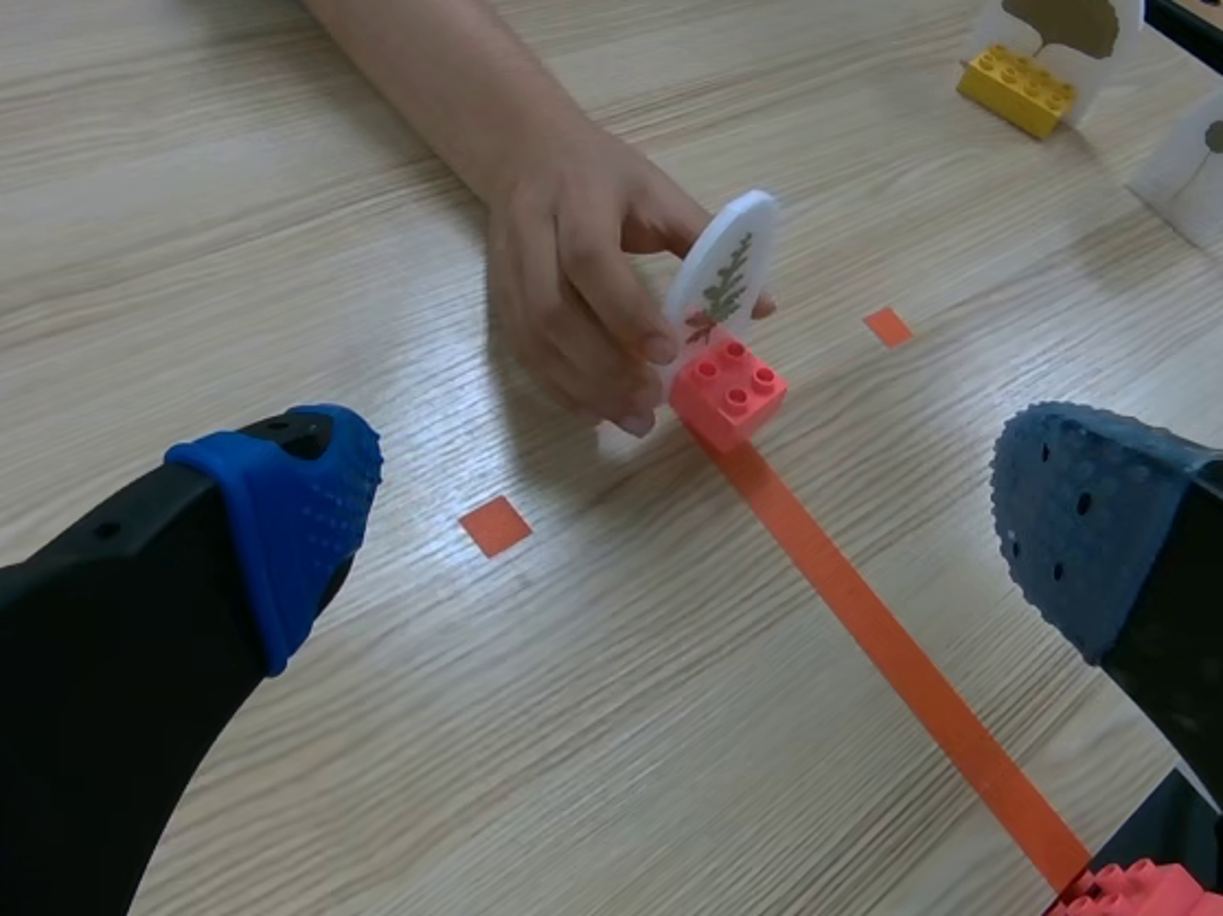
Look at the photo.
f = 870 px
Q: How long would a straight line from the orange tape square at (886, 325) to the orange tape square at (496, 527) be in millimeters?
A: approx. 217mm
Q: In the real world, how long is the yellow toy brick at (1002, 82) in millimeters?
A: approx. 66mm
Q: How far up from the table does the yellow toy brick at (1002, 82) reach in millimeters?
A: approx. 21mm
